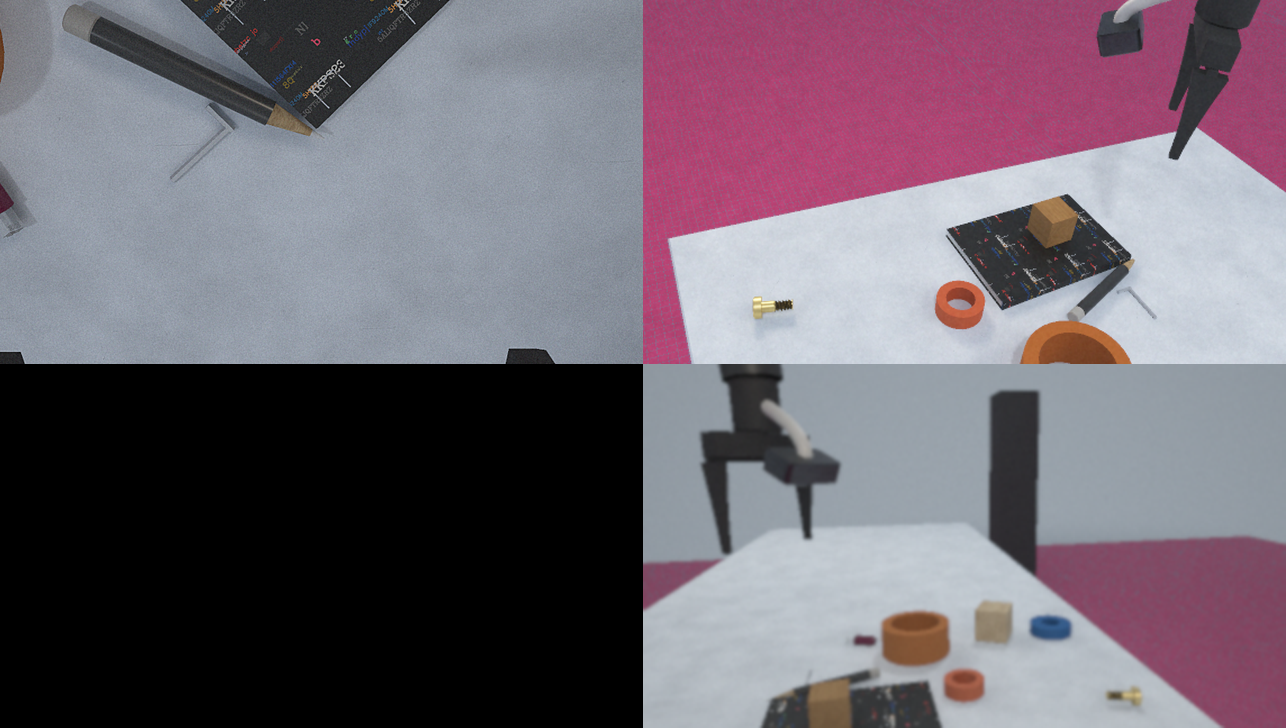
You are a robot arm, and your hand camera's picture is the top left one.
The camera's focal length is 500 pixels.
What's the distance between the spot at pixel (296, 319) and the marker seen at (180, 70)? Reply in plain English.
The distance from the spot at pixel (296, 319) to the marker seen at (180, 70) is 18.2 centimetres.
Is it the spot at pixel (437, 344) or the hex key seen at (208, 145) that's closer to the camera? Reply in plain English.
Of the spot at pixel (437, 344) and the hex key seen at (208, 145), the camera is closer to the hex key seen at (208, 145).
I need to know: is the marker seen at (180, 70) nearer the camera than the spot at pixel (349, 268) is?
Yes.
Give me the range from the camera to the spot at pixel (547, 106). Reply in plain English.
The z-distance from the camera to the spot at pixel (547, 106) is 28.6 centimetres.
